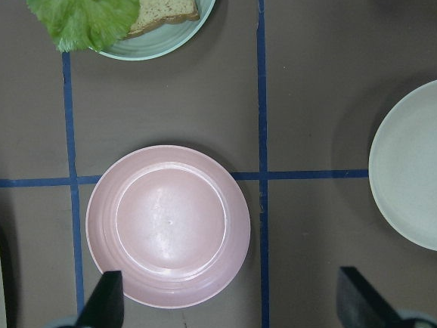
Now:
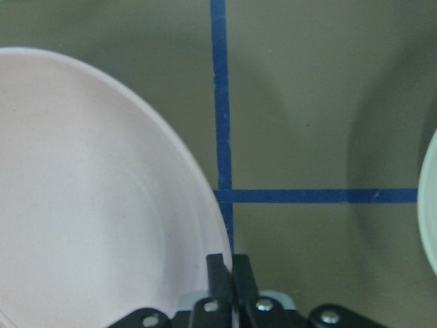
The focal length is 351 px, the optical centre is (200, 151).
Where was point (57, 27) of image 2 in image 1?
[166, 76]
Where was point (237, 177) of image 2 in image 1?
[270, 164]
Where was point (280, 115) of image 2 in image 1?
[295, 128]
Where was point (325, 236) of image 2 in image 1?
[320, 198]
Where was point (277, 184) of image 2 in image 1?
[293, 168]
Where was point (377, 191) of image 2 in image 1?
[347, 171]
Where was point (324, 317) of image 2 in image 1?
on the gripper
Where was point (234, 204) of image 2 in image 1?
[268, 180]
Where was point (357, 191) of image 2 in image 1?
[336, 171]
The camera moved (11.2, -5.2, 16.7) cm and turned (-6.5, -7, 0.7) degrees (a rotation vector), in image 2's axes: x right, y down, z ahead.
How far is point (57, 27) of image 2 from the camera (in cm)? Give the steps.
In image 1: (166, 76)
Lens distortion: small
With the camera's turn undone = (166, 76) rotated by (6.5, 7, -0.7) degrees = (207, 34)
Parallax in x = 207 - 57 = 150 px
Pixels from centre = 207 - 200 = 7 px
Depth = (focal length · move right - pixels from centre · move ahead) / parallax = (351 · 11.2 - 7 · 16.7) / 150 = (3931.2 - 116.9) / 150 = 3814.3 / 150 = 25.4 cm
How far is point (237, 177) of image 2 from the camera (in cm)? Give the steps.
In image 1: (270, 164)
Lens distortion: small
With the camera's turn undone = (270, 164) rotated by (6.5, 7, -0.7) degrees = (316, 123)
Parallax in x = 316 - 237 = 79 px
Pixels from centre = 316 - 200 = 116 px
Depth = (focal length · move right - pixels from centre · move ahead) / parallax = (351 · 11.2 - 116 · 16.7) / 79 = (3931.2 - 1937.2) / 79 = 1994 / 79 = 25.2 cm
